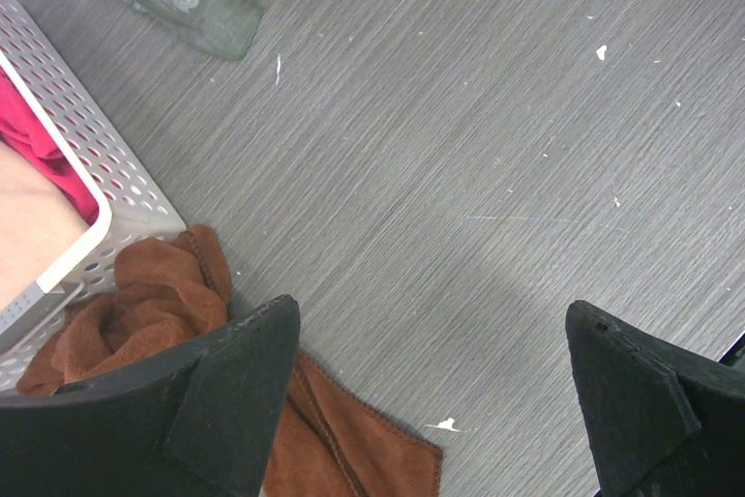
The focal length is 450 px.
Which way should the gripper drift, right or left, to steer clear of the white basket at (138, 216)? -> Right.
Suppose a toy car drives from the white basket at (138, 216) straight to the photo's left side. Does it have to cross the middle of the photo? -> No.
